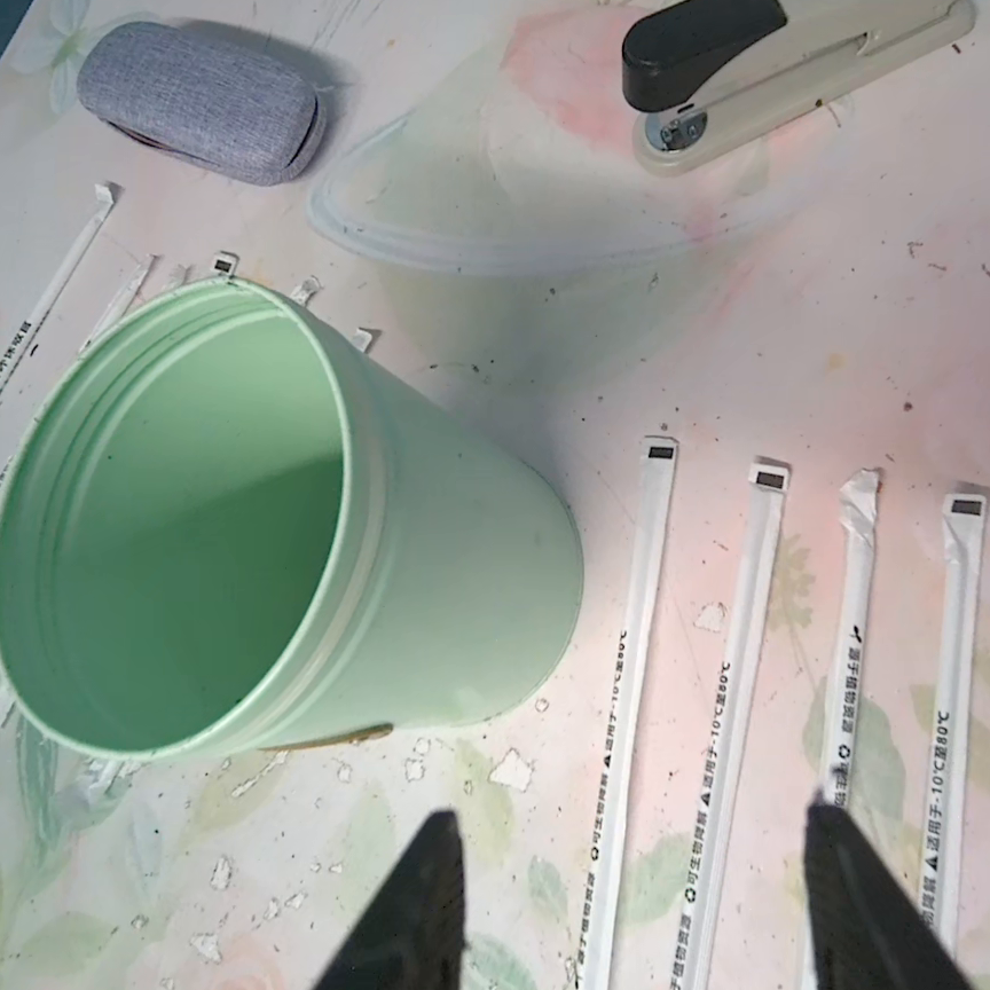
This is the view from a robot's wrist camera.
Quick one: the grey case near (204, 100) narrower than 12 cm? yes
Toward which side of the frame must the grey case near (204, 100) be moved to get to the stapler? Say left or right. right
